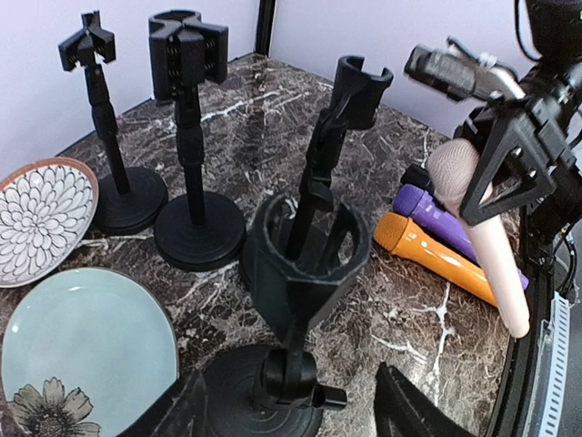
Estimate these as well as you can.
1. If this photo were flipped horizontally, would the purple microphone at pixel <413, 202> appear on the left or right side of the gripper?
left
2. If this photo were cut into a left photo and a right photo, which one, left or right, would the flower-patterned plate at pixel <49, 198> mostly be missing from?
right
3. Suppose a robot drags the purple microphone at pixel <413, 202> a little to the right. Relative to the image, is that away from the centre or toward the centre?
away from the centre
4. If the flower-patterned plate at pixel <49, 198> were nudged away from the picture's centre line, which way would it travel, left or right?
left
